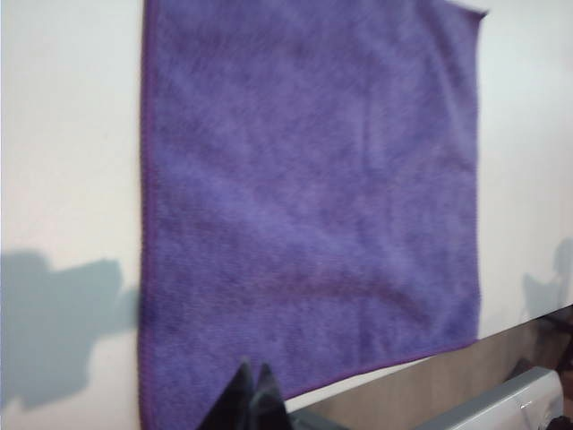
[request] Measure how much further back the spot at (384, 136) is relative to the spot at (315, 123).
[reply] 4.1 centimeters
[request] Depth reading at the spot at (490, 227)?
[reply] 39.9 centimeters
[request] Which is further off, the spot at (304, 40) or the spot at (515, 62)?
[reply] the spot at (515, 62)
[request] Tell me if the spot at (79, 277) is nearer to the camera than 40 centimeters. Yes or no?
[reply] yes
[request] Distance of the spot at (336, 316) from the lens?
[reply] 27.1 centimeters
